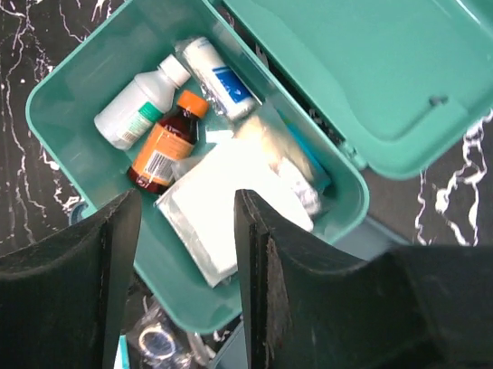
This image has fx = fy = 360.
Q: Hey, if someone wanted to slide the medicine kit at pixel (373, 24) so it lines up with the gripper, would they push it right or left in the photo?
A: left
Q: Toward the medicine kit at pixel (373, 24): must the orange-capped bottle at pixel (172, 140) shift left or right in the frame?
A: right
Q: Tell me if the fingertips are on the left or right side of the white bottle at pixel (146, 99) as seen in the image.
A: right
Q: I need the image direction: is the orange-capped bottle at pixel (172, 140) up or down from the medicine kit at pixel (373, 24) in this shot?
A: down
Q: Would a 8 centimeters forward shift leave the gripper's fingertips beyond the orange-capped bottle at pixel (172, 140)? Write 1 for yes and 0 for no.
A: 0
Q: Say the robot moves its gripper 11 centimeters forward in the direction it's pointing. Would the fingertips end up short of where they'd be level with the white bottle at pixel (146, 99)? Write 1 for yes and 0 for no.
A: 1
